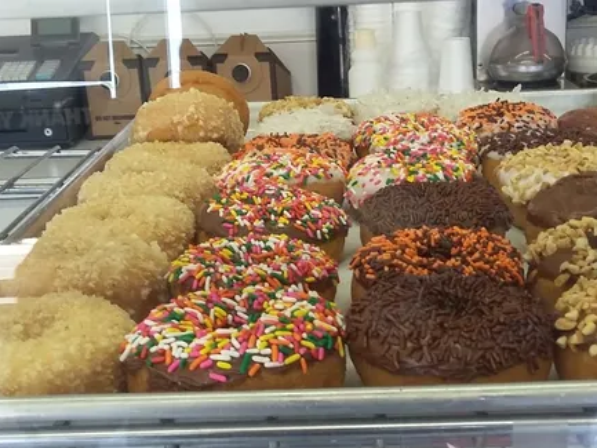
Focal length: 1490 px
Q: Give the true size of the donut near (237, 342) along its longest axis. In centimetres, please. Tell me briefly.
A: Approximately 10 cm.
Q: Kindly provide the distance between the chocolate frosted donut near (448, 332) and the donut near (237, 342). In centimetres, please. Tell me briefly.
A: Somewhere around 9 cm.
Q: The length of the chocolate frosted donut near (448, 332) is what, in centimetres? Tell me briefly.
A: Approximately 9 cm.
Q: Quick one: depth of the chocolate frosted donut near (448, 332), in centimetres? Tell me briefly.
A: 66 cm or so.
